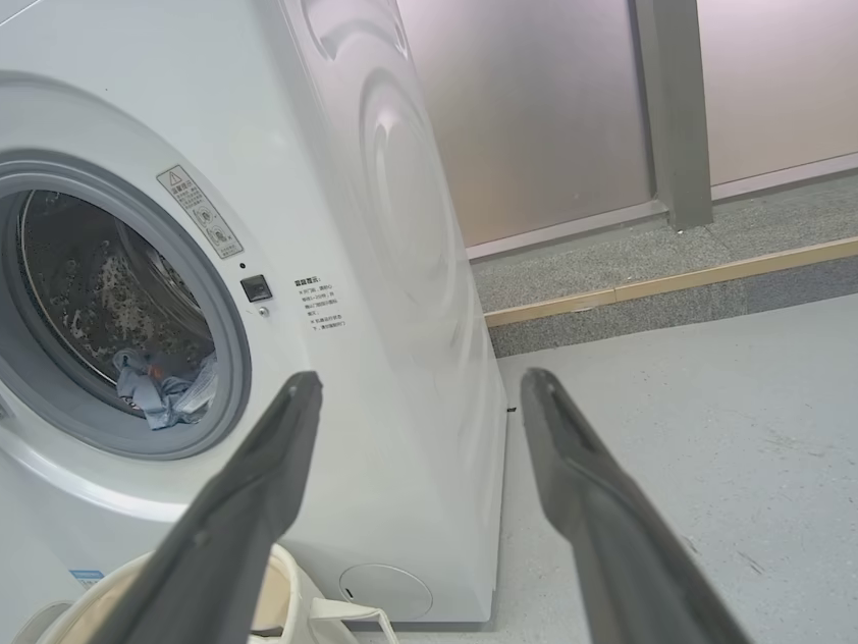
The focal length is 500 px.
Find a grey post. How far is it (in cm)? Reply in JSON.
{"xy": [676, 47], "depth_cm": 104.3}
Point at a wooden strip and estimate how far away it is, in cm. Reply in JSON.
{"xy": [716, 274], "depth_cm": 98.8}
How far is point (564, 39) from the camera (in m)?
1.15
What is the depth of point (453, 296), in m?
0.70
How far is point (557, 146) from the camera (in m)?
1.26
